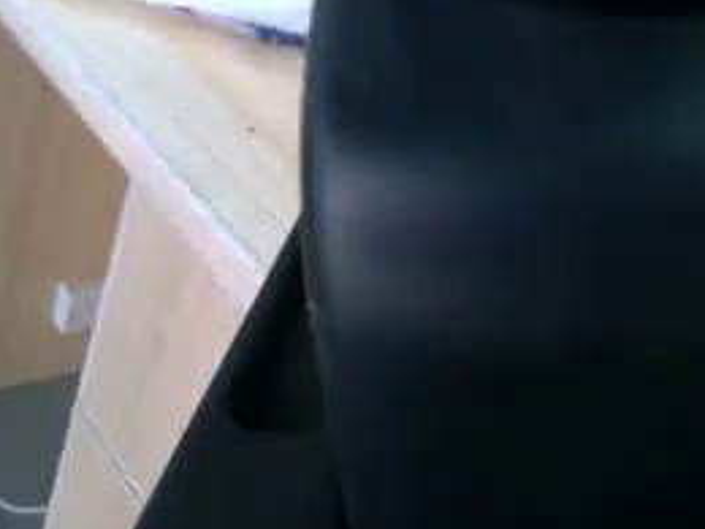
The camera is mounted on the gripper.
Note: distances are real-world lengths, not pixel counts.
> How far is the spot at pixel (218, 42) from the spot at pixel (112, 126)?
0.3 feet
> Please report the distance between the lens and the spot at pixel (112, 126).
1.3 feet
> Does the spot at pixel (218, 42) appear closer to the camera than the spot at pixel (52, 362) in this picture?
yes
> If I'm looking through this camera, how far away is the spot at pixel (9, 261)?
4.3 feet
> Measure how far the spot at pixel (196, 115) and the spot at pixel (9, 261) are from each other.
3.3 feet
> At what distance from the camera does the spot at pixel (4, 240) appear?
4.2 feet
